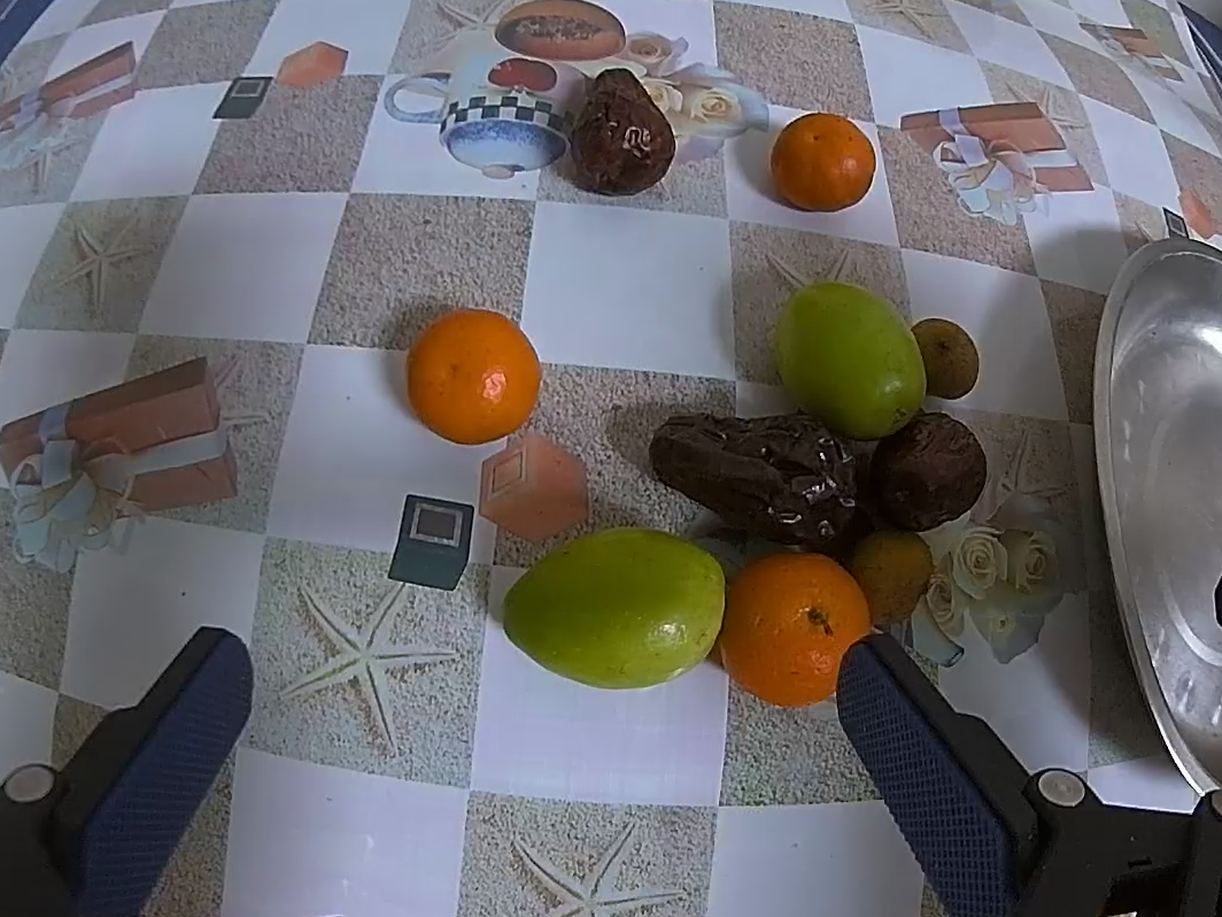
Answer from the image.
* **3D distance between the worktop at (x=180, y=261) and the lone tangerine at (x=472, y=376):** 130 millimetres.
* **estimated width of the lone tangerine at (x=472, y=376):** 36 millimetres.
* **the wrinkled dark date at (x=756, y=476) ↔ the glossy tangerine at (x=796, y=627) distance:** 38 millimetres.
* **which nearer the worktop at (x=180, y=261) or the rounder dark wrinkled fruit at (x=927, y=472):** The rounder dark wrinkled fruit.
